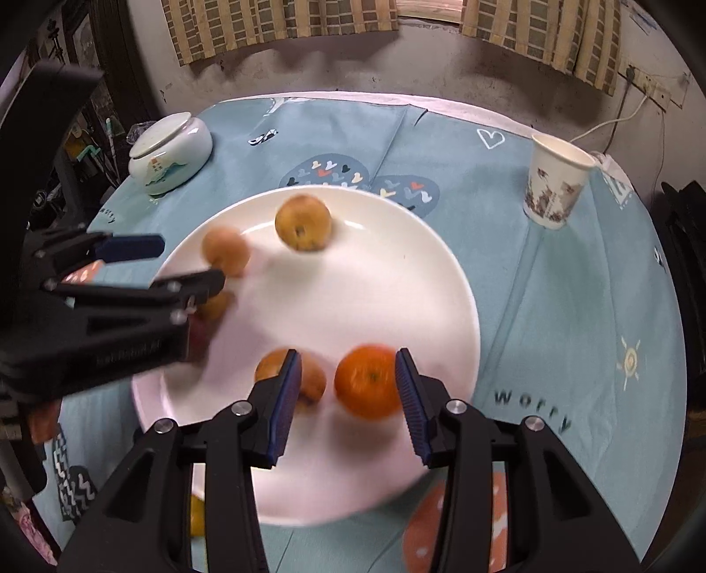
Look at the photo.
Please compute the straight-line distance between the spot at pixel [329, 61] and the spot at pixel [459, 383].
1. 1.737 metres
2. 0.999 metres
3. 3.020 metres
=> 2. 0.999 metres
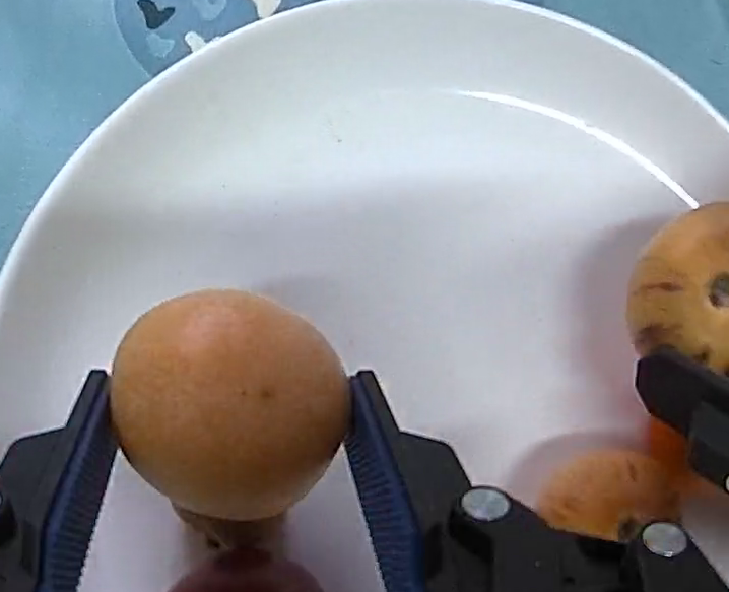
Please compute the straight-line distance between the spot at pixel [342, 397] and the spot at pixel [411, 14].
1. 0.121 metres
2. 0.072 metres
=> 1. 0.121 metres
